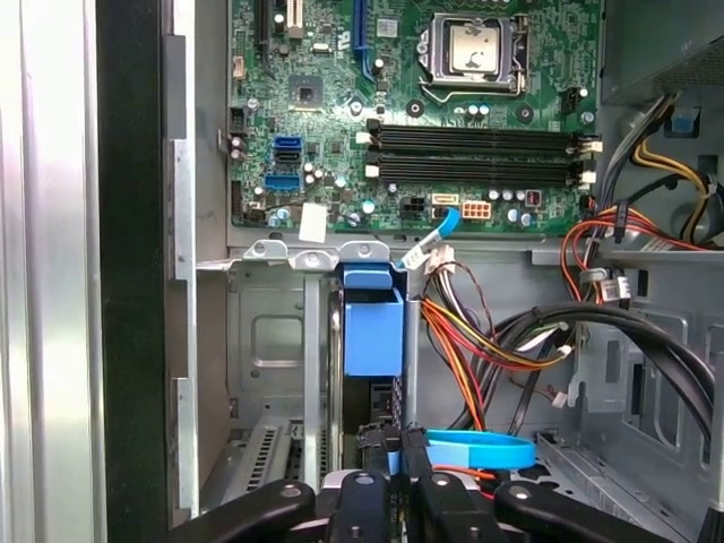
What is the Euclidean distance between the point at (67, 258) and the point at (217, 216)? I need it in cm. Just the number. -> 12.0
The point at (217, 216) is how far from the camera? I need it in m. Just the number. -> 0.274
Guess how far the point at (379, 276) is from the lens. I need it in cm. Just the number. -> 15.5
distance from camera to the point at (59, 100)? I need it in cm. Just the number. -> 29.8
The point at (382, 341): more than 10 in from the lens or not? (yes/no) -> no
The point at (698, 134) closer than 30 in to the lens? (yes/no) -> yes
